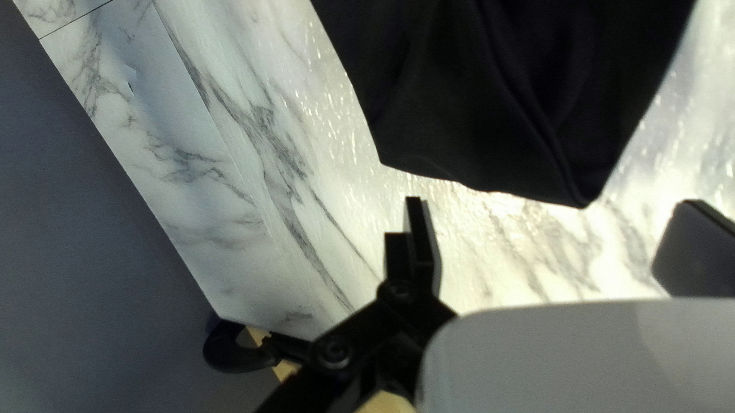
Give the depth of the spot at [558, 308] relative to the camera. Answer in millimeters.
77 mm, roughly.
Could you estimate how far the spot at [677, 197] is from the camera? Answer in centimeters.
16.5 cm or so.
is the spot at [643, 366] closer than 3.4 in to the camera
yes
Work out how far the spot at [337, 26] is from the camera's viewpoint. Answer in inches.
The camera is 7.6 in from the spot at [337, 26].
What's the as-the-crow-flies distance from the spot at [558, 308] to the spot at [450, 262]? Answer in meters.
The distance is about 0.171 m.
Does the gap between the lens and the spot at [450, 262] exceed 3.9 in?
yes
